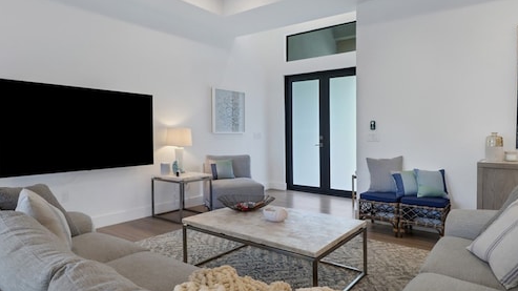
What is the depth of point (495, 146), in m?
3.443
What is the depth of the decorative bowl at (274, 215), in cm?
269.3
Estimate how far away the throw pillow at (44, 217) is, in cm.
174.3
